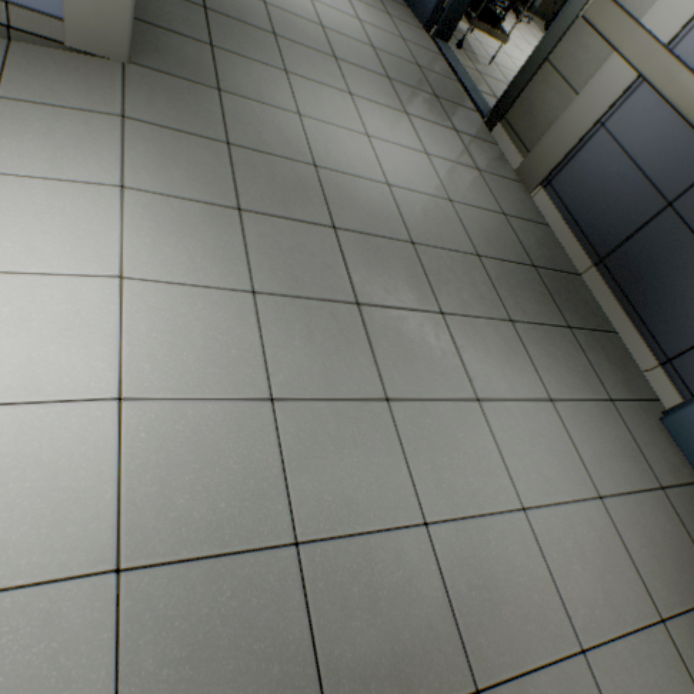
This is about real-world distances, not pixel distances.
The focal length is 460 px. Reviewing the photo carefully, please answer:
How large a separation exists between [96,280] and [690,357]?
312 cm

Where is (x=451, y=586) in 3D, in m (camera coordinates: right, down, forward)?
(0.35, 0.81, 1.53)

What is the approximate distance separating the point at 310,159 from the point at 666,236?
2.21m

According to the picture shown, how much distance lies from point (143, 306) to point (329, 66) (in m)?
2.78

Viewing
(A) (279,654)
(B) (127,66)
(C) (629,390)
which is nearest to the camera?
(A) (279,654)

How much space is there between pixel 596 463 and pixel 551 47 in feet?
10.6

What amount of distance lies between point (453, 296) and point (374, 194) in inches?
30.8

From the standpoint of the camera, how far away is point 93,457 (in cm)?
127

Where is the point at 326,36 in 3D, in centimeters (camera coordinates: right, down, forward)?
(-18, -252, 381)

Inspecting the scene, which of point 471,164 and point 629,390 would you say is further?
point 471,164

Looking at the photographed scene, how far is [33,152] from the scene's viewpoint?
1841mm

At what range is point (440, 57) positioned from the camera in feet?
15.8

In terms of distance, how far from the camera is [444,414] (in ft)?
6.48

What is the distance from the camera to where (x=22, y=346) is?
4.52ft

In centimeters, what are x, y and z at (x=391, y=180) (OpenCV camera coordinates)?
(28, -104, 293)

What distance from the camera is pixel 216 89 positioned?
8.65ft

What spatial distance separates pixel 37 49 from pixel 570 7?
361 cm

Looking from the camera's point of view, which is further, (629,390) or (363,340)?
(629,390)

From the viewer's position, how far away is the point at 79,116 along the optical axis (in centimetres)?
205

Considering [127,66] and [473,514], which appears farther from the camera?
[127,66]

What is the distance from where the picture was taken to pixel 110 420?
1.34 metres

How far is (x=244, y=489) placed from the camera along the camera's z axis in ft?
4.61

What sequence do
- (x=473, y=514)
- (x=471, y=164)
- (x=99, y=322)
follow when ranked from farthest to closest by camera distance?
(x=471, y=164)
(x=473, y=514)
(x=99, y=322)
